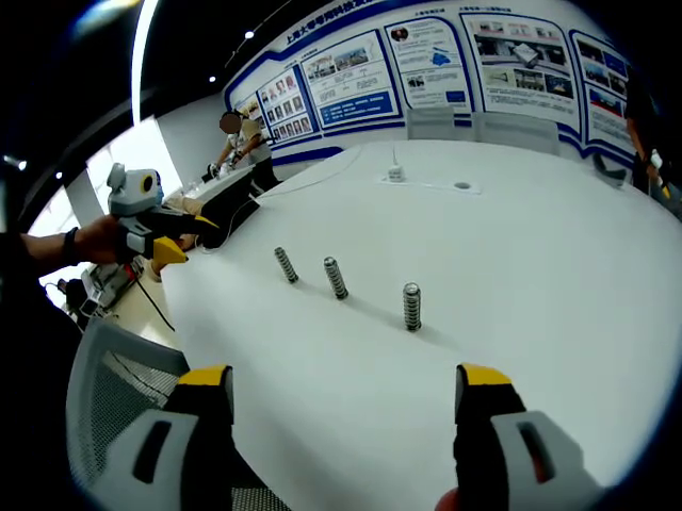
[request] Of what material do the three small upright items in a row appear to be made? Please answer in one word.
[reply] Metal
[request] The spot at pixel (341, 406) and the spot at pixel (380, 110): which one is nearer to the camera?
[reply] The spot at pixel (341, 406).
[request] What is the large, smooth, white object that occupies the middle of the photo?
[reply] It is a table.
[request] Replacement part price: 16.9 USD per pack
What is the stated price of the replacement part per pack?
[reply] 16.9 USD
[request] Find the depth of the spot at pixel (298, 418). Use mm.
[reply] About 166 mm.
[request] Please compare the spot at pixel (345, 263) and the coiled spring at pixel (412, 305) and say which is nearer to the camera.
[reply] The coiled spring at pixel (412, 305).
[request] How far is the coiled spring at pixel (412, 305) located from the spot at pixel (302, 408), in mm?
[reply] About 141 mm.
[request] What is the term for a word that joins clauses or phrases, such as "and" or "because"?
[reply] Such a word is called a conjunction.
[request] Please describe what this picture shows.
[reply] The picture shows three small metal springs standing in a row on a white table, with gripper jaws in the foreground and display panels on the wall behind.
